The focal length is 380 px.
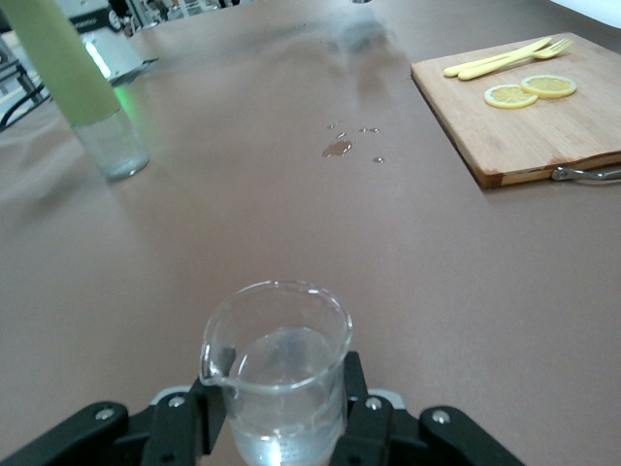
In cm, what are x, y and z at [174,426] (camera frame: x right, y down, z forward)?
(-3.8, 5.3, 10.3)

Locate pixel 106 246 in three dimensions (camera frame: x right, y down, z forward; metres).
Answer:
(-0.228, 0.013, 0.411)

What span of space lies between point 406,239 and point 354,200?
79 mm

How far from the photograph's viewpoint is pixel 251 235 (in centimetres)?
37.5

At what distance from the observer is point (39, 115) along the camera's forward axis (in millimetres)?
859

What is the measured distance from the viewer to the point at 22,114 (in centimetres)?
86.8

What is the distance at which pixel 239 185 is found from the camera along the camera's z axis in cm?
45.1

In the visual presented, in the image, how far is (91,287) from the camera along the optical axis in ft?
1.19

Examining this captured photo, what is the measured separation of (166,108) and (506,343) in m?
0.70

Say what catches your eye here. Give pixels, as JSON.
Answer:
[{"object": "clear glass cup", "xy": [278, 374]}]

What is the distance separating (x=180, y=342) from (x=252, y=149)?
299mm

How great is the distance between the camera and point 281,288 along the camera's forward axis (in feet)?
0.69

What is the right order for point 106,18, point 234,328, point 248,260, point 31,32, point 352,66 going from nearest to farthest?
point 234,328 → point 248,260 → point 31,32 → point 352,66 → point 106,18

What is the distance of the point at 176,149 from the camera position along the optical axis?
0.56 meters

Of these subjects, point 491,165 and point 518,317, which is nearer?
point 518,317

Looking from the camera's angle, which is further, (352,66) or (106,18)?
(106,18)

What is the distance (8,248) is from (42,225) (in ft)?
0.14

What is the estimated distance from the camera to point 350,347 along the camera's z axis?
0.26 metres
